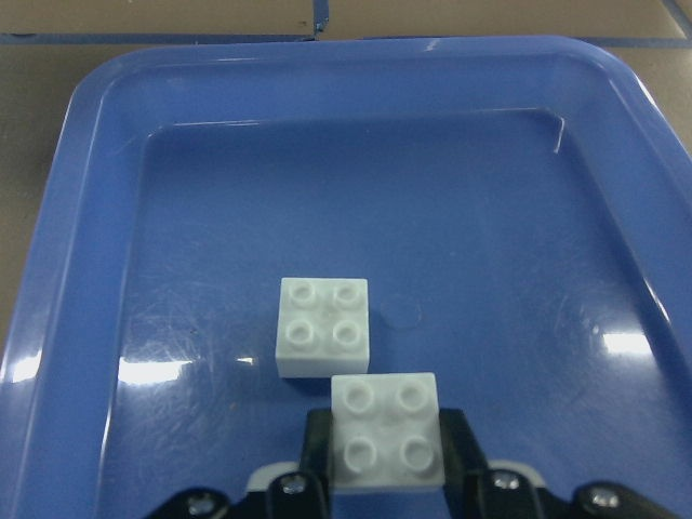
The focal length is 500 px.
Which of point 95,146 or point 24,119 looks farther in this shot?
point 24,119

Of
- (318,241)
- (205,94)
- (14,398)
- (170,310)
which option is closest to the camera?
(14,398)

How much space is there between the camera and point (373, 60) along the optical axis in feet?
0.81

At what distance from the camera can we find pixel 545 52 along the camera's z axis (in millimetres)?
255

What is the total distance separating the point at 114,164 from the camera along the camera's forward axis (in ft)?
0.74

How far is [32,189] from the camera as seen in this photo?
0.763ft

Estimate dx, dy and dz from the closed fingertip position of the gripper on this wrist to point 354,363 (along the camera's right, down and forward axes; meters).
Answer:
(-0.010, -0.021, 0.014)

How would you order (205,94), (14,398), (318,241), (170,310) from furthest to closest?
(205,94)
(318,241)
(170,310)
(14,398)

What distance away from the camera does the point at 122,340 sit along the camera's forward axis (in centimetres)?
19.2

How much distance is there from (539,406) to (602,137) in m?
0.14

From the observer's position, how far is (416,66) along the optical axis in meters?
0.25

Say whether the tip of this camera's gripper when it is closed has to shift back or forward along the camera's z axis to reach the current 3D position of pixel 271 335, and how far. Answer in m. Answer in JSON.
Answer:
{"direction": "forward", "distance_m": 0.035}

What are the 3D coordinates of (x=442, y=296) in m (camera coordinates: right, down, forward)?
(0.039, 0.015, 0.208)

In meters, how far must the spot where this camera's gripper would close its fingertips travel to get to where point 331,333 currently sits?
0.04

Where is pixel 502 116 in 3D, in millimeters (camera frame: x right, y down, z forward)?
(83, -77, 270)

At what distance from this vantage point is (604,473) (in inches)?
6.81

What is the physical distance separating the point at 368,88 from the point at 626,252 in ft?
0.47

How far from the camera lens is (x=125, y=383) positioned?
18.3 centimetres

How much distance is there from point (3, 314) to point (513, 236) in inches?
8.45

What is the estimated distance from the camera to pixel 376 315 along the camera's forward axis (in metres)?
0.20

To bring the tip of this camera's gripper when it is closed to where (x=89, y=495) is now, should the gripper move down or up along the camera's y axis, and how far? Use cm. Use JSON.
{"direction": "down", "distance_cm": 1.8}

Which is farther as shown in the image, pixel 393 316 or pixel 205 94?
pixel 205 94

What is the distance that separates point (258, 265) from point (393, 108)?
0.11 metres

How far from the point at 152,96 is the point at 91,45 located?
86 millimetres

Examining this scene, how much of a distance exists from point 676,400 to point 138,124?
26.1 centimetres

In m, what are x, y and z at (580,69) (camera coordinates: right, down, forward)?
(0.117, -0.096, 0.254)

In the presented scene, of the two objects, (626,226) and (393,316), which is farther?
(626,226)
